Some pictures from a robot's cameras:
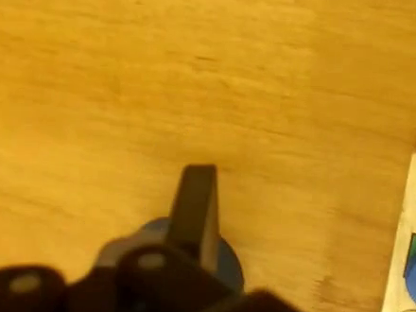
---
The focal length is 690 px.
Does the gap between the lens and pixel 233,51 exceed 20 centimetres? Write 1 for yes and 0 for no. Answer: 1
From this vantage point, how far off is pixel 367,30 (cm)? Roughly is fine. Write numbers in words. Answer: Thirty-four centimetres
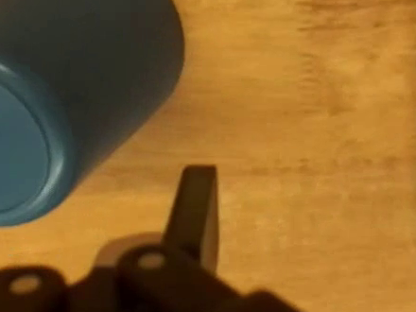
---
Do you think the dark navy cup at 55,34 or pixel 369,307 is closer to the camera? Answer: The dark navy cup at 55,34
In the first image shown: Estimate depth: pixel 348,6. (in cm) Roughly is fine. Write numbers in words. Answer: Thirty-four centimetres
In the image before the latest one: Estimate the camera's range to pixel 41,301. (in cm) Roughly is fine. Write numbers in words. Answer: Eleven centimetres
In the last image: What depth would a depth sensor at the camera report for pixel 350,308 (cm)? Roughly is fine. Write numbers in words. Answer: Twenty-nine centimetres
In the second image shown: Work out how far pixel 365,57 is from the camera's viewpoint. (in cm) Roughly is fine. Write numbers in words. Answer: Twenty-four centimetres
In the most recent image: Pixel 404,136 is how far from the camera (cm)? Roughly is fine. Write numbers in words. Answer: Twenty-five centimetres
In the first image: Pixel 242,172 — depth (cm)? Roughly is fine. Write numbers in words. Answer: Thirty-nine centimetres
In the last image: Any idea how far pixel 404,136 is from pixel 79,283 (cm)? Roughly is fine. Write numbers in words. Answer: Sixteen centimetres
